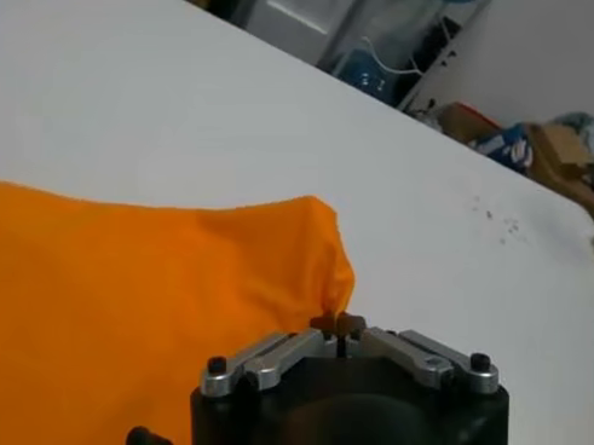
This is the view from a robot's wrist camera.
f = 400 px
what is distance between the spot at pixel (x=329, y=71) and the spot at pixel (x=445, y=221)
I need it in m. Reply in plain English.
It comes to 1.349 m.
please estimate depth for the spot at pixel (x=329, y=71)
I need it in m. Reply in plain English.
Roughly 1.681 m.
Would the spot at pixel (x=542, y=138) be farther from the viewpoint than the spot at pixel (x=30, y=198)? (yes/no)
yes
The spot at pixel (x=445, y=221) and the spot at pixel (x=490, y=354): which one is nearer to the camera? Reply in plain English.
The spot at pixel (x=490, y=354) is nearer.
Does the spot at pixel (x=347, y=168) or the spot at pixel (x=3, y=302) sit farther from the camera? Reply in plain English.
The spot at pixel (x=347, y=168), it's more distant.
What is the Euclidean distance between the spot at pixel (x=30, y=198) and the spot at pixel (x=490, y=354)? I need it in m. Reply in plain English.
Roughly 0.414 m in a straight line.
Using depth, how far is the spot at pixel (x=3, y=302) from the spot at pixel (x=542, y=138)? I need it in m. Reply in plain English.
I'd say 2.324 m.
